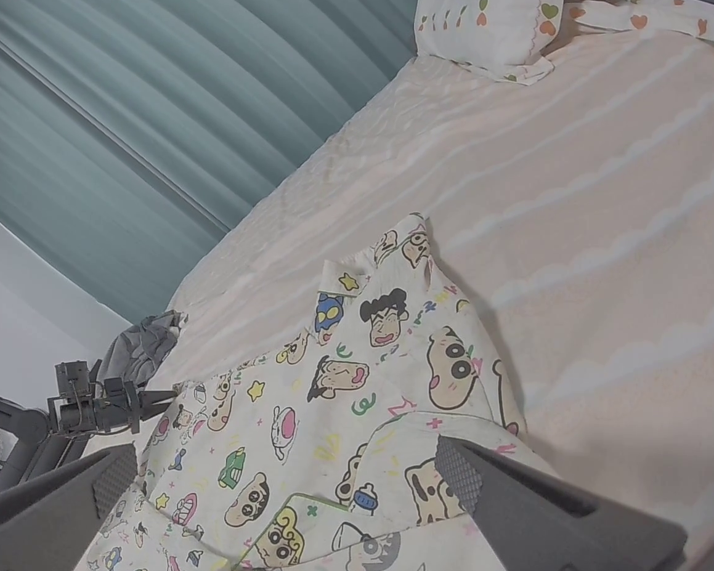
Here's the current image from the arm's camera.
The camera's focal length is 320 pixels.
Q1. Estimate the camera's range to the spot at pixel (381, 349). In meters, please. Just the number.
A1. 0.242

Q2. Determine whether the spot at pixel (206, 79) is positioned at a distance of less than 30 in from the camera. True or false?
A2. False.

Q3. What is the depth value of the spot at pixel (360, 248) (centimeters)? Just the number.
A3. 40.9

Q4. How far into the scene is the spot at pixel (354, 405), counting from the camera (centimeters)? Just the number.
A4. 24.0

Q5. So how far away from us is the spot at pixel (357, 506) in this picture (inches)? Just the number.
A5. 7.0

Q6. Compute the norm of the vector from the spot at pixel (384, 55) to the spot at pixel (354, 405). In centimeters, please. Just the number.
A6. 143.4

